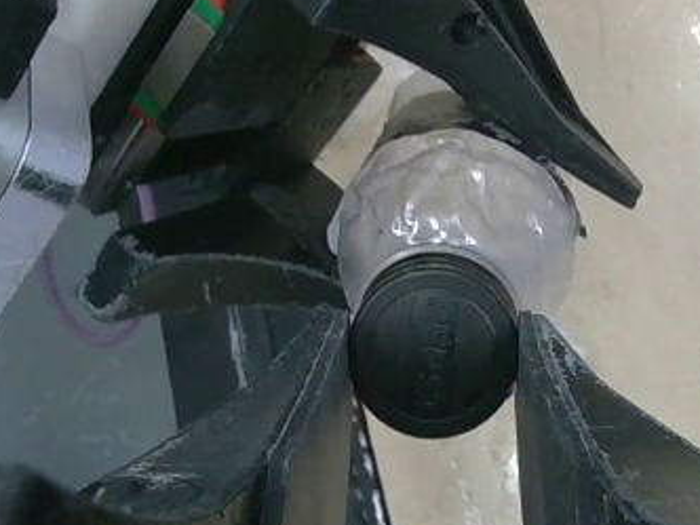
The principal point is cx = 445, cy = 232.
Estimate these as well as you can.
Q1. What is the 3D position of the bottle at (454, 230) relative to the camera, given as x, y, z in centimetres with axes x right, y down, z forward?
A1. (0.2, 0.0, 16.2)

